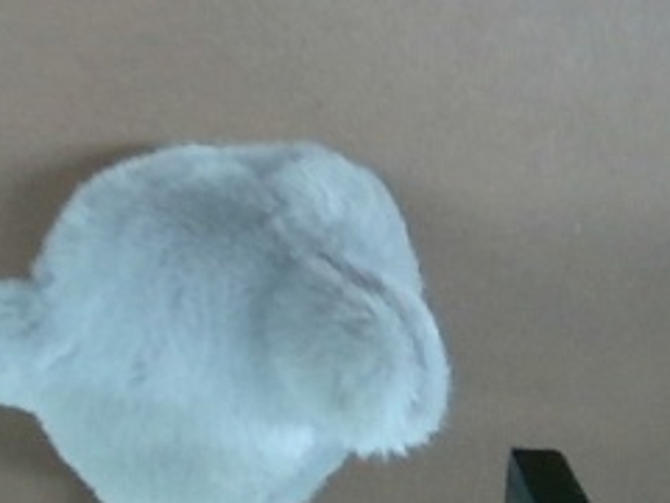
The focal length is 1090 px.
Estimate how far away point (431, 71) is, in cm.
29.1
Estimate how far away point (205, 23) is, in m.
0.28
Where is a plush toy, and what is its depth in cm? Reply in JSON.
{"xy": [213, 333], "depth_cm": 20.8}
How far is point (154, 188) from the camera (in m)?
0.23
